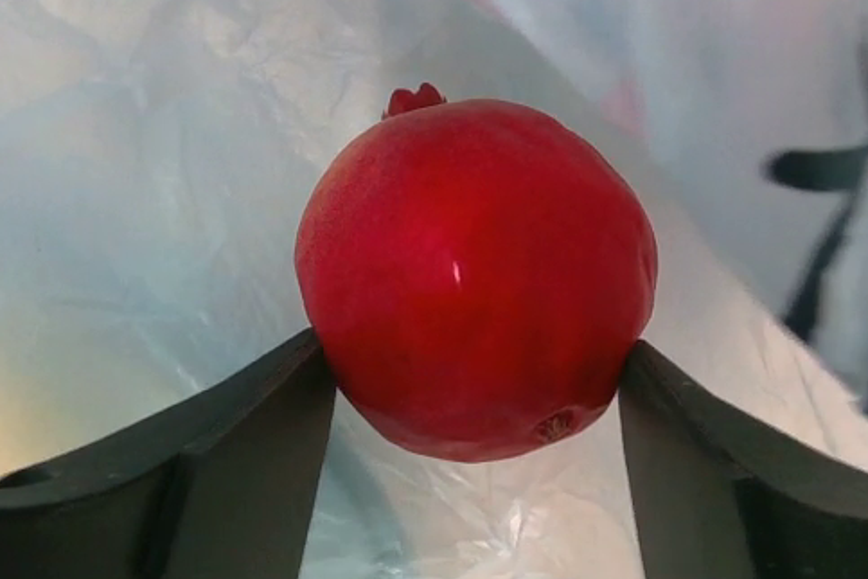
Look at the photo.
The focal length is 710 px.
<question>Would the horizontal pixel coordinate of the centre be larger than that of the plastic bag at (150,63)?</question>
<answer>yes</answer>
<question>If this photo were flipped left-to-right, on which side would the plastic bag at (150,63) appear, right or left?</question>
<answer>right</answer>
